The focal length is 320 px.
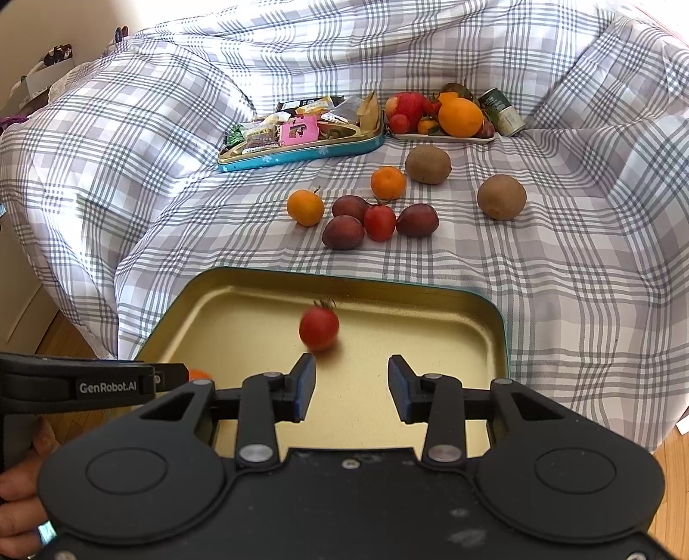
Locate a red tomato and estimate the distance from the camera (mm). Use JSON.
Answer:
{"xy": [319, 328], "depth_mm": 258}

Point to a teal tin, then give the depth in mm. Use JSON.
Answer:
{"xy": [302, 155], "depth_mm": 491}

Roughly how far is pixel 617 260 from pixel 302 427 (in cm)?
35.7

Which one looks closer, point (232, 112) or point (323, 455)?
point (323, 455)

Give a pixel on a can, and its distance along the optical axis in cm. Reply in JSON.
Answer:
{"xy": [502, 111], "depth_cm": 48.9}

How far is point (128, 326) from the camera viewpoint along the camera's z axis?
0.33 metres

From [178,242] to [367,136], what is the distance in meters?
0.33

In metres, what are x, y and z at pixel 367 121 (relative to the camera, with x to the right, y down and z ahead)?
(0.023, -0.263, 0.482)

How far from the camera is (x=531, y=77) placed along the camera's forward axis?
43.5 cm

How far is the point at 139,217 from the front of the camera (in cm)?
46.7

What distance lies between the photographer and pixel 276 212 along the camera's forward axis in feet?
1.34

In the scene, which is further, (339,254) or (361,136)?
(361,136)

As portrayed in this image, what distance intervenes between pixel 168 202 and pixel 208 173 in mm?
92

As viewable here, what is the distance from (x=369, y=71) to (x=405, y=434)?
0.65m

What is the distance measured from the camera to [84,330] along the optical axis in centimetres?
48.8

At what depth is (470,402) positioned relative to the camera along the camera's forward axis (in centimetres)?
8.4

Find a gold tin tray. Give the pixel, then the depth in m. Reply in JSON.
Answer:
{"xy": [431, 315], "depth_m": 0.285}

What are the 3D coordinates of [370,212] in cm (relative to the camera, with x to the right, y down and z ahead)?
(1.8, -7.2, 32.9)

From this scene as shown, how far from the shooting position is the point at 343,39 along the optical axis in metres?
0.48

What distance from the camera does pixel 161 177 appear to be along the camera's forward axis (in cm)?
49.3

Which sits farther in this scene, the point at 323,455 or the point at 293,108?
the point at 293,108

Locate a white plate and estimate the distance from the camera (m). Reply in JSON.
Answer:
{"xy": [444, 138], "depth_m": 0.476}
